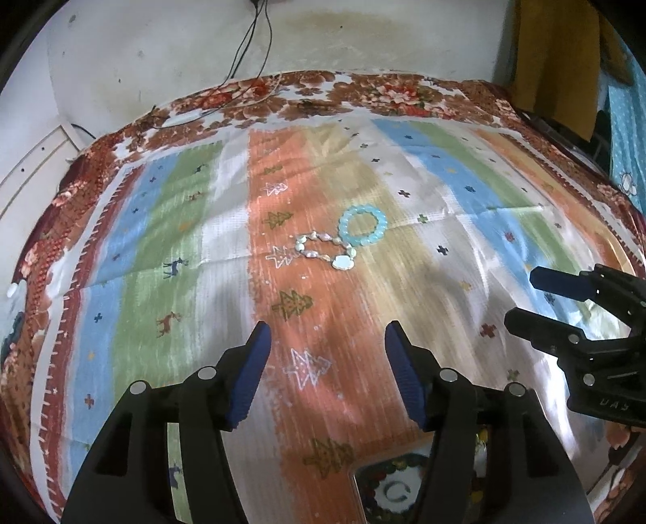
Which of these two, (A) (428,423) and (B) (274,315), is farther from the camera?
(B) (274,315)

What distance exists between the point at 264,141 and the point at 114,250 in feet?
1.213

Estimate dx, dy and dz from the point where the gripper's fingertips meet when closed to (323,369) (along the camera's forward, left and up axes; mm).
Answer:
(72, 4, -55)

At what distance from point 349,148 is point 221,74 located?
666mm

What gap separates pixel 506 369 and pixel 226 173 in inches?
19.83

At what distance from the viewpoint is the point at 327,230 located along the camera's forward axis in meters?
0.307

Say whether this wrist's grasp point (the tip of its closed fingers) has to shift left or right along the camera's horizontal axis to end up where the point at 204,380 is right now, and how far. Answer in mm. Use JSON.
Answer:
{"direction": "left", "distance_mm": 41}

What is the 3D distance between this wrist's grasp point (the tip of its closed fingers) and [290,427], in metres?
0.104

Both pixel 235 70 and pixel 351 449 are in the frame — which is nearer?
pixel 351 449

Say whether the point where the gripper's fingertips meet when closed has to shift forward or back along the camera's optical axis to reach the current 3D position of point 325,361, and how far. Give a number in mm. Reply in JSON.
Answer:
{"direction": "forward", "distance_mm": 76}

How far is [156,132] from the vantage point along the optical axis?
57.2 cm

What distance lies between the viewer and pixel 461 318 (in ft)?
0.748

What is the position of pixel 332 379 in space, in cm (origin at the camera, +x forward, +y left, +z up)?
(19.7, -0.5, -9.7)

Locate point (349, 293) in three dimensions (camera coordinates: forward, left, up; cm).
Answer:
(25.1, -2.2, -2.8)

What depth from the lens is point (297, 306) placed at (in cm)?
24.2

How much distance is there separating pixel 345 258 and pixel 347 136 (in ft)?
1.138

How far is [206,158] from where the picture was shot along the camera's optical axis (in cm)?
44.6

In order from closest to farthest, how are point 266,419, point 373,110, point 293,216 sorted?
1. point 266,419
2. point 293,216
3. point 373,110

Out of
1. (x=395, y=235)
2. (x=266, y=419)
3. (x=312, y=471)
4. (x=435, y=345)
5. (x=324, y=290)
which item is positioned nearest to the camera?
(x=312, y=471)

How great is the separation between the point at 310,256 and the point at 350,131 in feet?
1.238

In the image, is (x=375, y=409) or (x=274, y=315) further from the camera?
(x=274, y=315)

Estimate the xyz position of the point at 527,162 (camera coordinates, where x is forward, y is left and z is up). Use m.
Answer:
(0.505, -0.589, 0.305)

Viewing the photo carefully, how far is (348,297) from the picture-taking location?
249 mm

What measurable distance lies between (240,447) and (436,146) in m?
0.621

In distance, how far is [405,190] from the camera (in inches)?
14.06

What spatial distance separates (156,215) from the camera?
33.8cm

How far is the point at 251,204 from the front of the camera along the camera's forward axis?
0.344 metres
